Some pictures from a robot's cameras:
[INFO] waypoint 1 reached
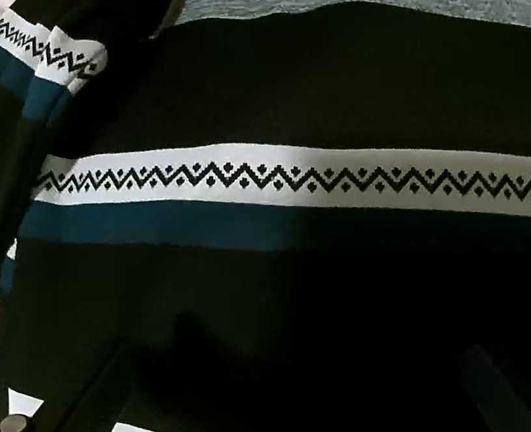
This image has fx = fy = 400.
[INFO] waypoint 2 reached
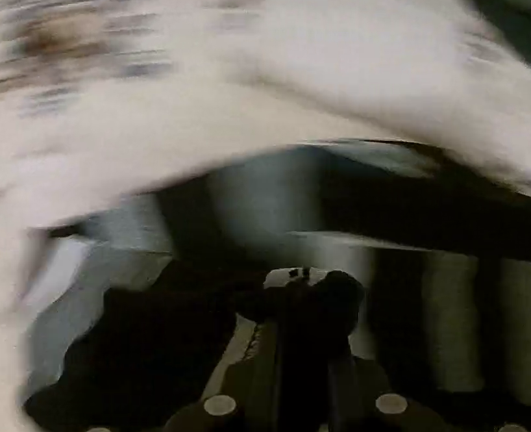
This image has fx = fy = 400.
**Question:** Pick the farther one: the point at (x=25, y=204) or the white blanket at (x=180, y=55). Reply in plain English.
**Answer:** The white blanket at (x=180, y=55) is further.

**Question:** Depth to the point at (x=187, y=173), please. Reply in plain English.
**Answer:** 31cm.

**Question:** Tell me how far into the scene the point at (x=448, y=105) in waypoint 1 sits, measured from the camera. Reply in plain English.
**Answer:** Estimated at 14cm.

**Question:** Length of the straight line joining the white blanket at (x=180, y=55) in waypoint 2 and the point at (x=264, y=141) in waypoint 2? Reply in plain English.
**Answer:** It's about 12cm.

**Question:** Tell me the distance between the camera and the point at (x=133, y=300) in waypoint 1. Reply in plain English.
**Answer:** It's about 15cm away.

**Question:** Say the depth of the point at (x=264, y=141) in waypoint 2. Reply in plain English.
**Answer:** Roughly 34cm.

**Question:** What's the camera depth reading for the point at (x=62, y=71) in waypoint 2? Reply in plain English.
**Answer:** It's about 32cm away.

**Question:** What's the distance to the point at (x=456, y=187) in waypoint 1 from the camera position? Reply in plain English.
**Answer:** Approximately 13cm.

